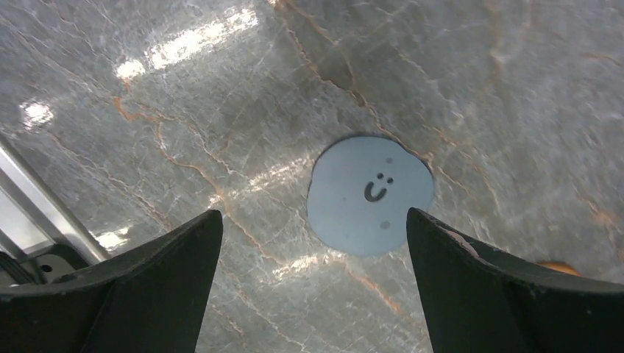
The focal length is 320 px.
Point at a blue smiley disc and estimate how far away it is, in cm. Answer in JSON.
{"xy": [371, 178], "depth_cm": 20.0}
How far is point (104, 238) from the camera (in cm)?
20.5
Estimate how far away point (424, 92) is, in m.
0.181
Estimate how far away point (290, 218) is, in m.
0.211
